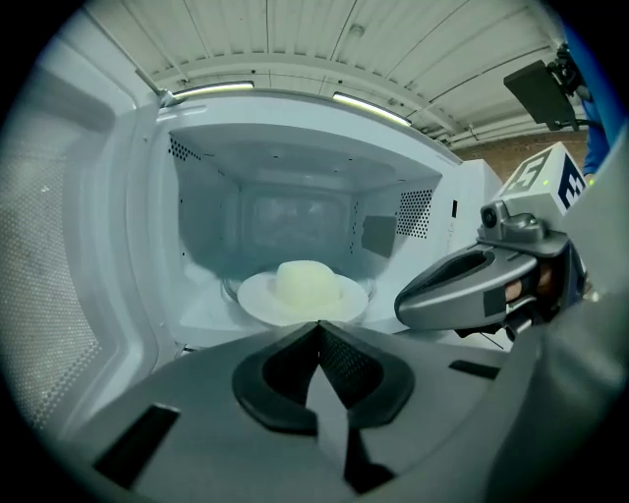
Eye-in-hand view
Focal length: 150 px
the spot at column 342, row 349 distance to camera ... 0.077 meters
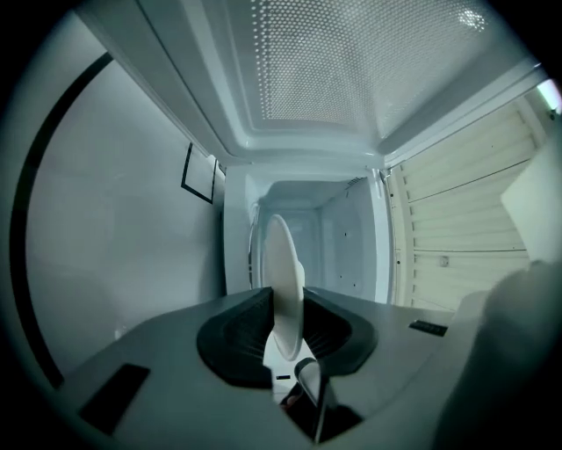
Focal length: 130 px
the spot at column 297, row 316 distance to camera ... 0.080 meters
